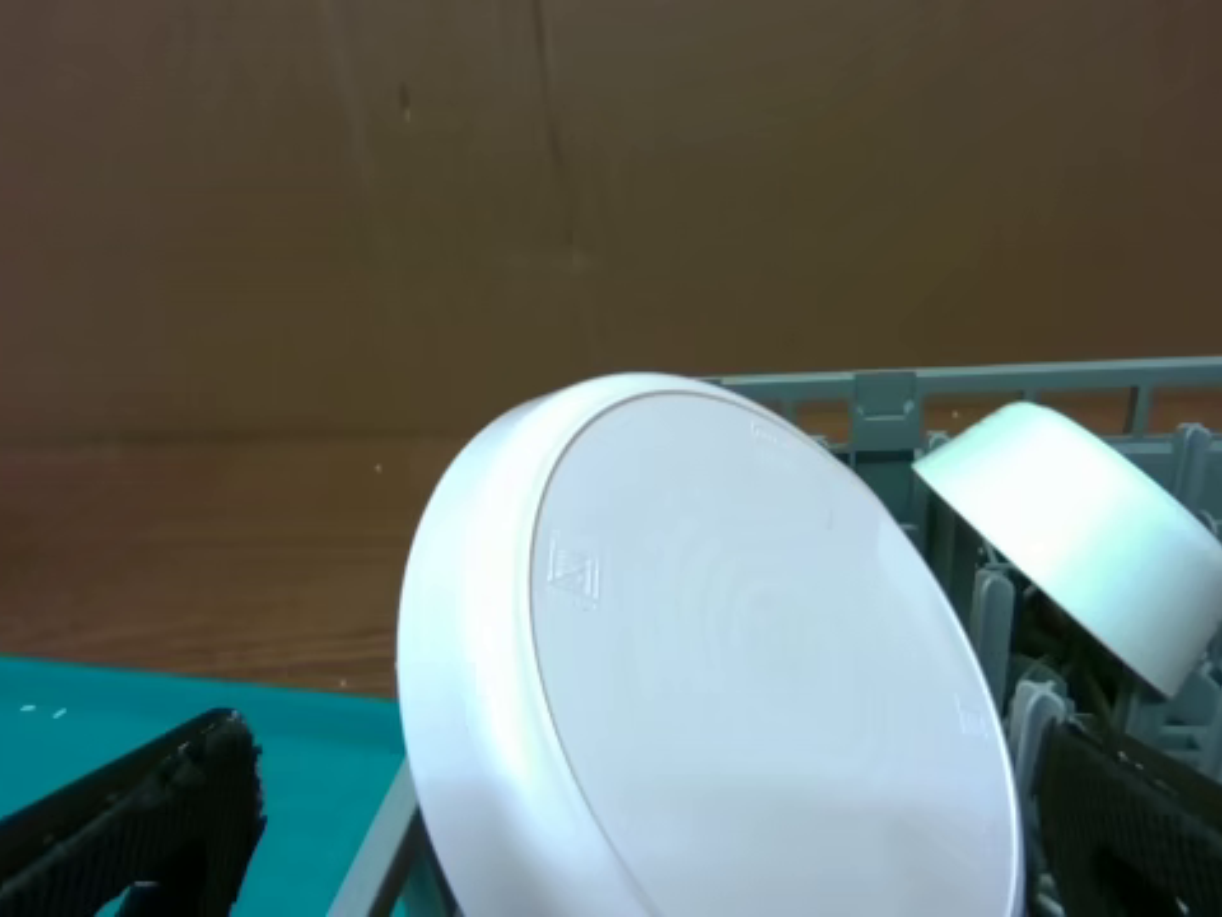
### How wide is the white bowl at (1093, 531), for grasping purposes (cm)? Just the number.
4.9

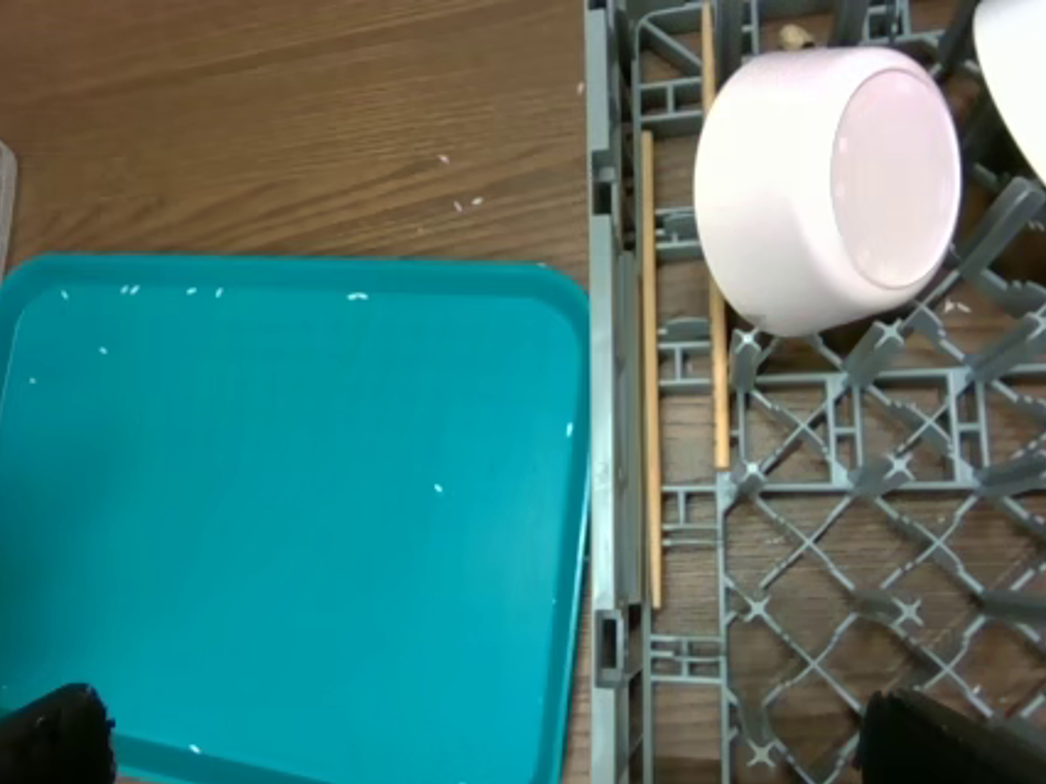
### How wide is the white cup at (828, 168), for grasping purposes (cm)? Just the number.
10.7

